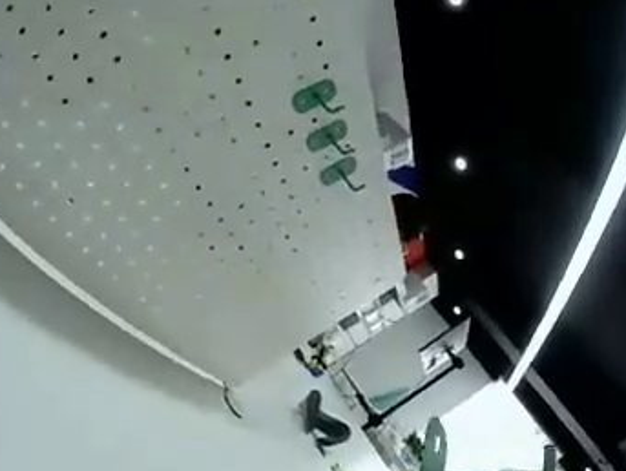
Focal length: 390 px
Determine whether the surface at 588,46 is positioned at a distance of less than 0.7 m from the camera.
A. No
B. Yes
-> A. No
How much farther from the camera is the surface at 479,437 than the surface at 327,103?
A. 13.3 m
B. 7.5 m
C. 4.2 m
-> C. 4.2 m
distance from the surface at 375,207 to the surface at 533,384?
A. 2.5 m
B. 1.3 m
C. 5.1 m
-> C. 5.1 m
